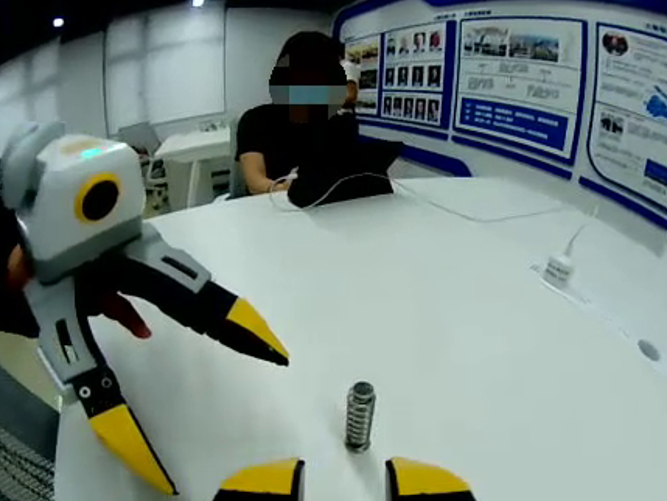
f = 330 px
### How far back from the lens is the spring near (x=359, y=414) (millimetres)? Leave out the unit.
164

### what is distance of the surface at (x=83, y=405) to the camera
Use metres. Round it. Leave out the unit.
0.10

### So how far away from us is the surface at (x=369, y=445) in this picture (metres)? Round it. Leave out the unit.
0.18

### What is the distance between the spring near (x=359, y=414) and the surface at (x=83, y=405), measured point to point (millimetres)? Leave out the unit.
143

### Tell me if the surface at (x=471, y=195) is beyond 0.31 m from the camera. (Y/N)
Y.

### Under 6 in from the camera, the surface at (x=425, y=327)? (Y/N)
N.

